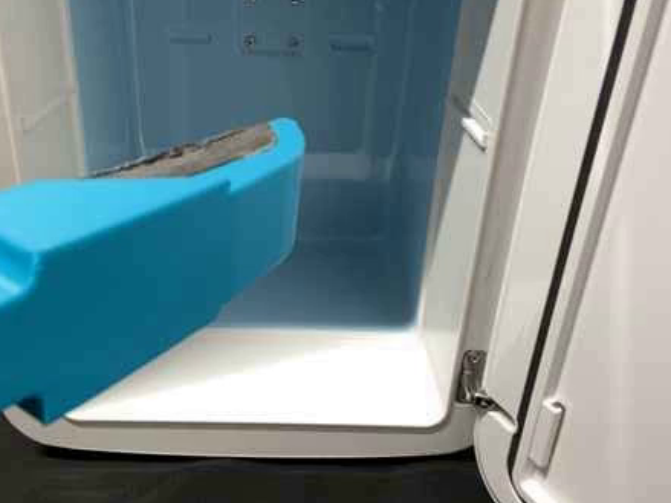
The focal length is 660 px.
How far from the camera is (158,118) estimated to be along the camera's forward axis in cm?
49.7

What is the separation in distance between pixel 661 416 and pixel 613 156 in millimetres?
103

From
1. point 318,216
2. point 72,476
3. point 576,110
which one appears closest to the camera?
point 576,110

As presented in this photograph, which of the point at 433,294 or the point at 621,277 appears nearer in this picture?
the point at 621,277

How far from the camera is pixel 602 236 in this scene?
27.6 centimetres

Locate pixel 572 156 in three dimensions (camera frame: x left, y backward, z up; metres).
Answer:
(-0.097, -0.278, 0.039)

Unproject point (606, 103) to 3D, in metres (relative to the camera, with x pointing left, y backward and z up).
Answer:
(-0.104, -0.261, 0.057)

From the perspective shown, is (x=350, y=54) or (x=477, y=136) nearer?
(x=477, y=136)

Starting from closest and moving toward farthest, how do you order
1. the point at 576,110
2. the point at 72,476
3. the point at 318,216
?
the point at 576,110 → the point at 72,476 → the point at 318,216

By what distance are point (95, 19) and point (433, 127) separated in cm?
22.0

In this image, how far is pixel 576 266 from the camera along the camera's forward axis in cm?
28.5

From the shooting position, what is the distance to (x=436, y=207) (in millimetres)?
393

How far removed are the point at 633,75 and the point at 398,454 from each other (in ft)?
0.82

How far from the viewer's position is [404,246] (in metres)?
0.49

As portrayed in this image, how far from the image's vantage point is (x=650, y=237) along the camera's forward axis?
258mm

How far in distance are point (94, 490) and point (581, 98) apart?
1.070 feet

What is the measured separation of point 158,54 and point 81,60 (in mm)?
106

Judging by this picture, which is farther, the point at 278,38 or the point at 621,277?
the point at 278,38

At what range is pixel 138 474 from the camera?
0.39 metres

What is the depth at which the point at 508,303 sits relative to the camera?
33.0cm

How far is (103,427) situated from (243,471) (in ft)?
0.28

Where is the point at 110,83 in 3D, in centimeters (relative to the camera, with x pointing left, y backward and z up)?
(15.2, -44.0, 11.4)

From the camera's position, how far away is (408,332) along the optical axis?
0.45 metres
